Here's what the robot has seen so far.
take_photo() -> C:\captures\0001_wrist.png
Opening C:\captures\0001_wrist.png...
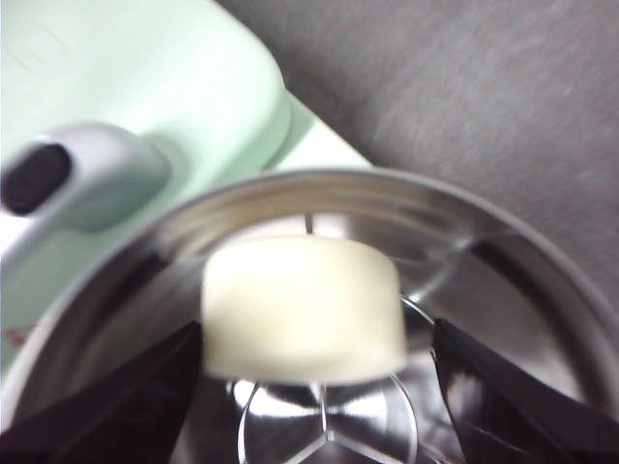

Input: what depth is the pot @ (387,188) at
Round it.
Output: approx. 11 cm
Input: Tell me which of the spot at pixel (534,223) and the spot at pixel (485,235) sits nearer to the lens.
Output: the spot at pixel (485,235)
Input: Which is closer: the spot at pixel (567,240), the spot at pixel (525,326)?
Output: the spot at pixel (525,326)
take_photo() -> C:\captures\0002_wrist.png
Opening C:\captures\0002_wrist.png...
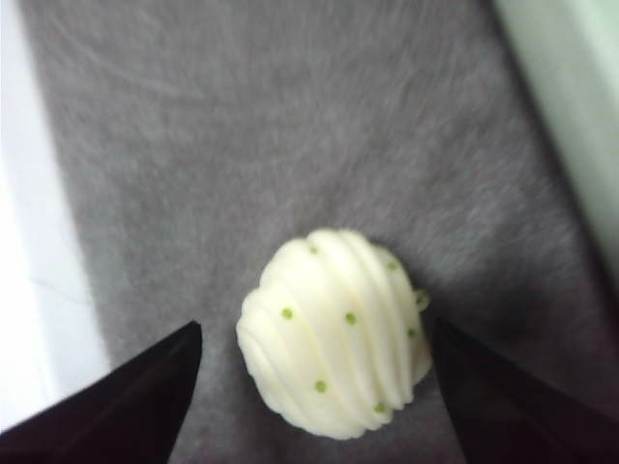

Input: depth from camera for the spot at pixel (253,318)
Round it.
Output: approx. 12 cm
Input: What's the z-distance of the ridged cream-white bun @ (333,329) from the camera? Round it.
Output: approx. 11 cm
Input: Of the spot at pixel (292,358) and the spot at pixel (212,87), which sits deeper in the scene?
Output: the spot at pixel (212,87)
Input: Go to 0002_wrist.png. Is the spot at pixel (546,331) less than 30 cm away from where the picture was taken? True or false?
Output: true
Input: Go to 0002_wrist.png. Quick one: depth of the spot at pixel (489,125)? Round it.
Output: approx. 15 cm
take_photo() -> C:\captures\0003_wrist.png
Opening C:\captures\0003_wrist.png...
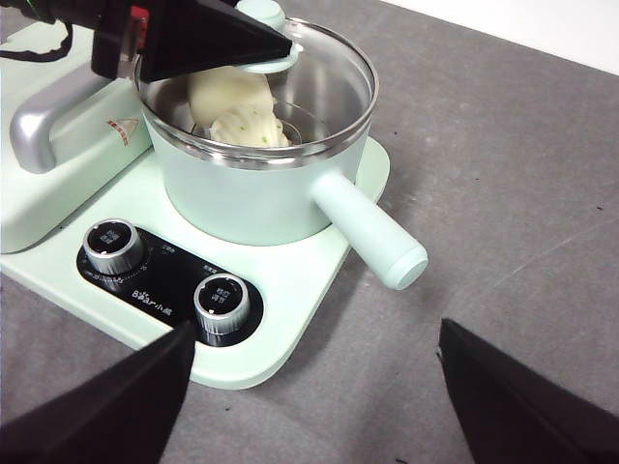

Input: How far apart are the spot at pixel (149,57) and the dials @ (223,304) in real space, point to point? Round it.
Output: approx. 15 cm
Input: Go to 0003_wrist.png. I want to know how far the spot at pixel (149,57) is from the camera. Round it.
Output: approx. 24 cm
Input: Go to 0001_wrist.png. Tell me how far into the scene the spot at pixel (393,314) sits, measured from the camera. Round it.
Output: approx. 11 cm
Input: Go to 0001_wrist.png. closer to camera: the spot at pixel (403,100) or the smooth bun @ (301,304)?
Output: the smooth bun @ (301,304)
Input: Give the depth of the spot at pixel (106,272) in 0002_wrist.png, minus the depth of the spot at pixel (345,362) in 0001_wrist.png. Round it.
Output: 3 cm
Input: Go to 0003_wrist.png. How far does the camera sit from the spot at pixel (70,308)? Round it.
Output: approx. 28 cm
